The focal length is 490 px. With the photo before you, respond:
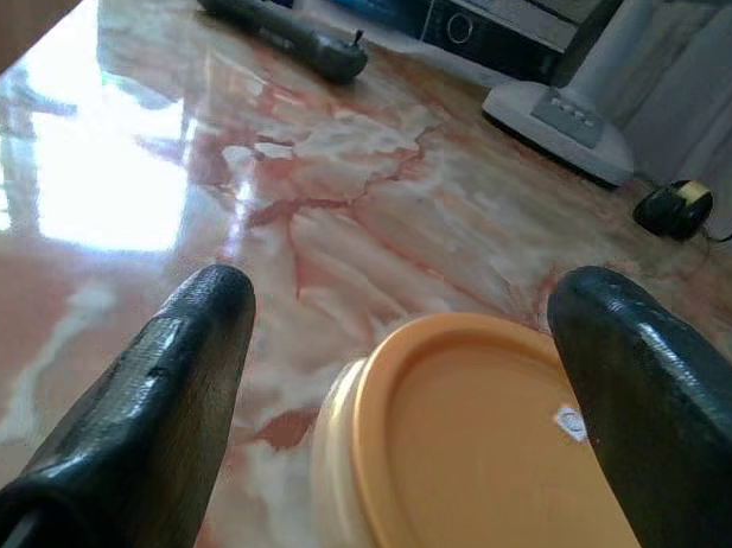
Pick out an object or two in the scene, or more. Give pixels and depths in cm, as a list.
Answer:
- lid [498,452]: 14.6 cm

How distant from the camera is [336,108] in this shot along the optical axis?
1.555 feet

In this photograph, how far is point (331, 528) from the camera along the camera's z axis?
118mm

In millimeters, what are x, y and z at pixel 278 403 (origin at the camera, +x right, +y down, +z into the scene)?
(-35, 52, 191)

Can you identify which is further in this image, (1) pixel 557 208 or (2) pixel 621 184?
(2) pixel 621 184

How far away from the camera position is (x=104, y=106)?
307 mm

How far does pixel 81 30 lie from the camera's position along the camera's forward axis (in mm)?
383

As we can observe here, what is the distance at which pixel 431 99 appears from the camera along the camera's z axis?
0.652m

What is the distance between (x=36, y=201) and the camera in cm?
21.9

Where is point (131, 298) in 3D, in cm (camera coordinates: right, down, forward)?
(-9.7, 1.0, 19.8)

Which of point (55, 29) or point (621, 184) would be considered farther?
point (621, 184)

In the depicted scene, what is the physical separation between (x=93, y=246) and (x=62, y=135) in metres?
0.095

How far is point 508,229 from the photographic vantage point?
1.349ft

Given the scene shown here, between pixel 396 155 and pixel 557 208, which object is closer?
pixel 396 155

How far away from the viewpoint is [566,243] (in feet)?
1.445

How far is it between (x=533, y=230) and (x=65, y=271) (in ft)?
1.201

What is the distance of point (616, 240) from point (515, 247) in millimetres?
192
